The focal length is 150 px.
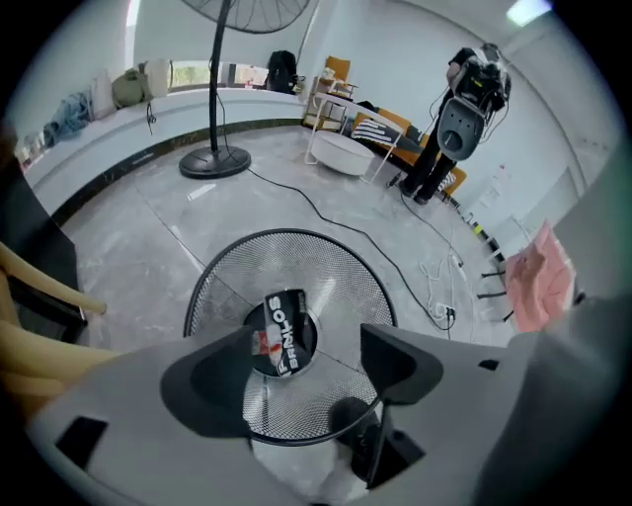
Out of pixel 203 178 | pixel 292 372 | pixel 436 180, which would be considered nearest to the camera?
pixel 292 372

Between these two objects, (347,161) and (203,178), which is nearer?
(203,178)

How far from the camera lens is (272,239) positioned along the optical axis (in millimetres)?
197

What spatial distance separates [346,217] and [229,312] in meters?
0.627

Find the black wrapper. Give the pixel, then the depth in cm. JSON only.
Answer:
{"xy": [285, 332], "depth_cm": 27.1}

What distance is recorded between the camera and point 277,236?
0.198 metres

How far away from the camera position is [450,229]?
1238 millimetres

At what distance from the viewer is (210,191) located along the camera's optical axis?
0.565m

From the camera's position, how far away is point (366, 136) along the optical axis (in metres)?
1.664

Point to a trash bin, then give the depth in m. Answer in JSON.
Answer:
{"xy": [340, 277], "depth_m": 0.242}

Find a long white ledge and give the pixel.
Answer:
(197, 104)

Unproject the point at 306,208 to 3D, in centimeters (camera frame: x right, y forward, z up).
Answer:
(-2.6, 66.8, 21.8)

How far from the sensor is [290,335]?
274 millimetres

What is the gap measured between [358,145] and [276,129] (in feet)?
3.161

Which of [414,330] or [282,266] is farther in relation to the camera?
[414,330]

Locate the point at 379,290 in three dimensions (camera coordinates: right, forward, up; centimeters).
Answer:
(9.2, 19.2, -4.7)

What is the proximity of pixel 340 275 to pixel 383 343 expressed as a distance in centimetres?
17.5

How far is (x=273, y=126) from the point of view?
4.395ft

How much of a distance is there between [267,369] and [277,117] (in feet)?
6.803

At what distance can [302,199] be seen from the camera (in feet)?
2.300
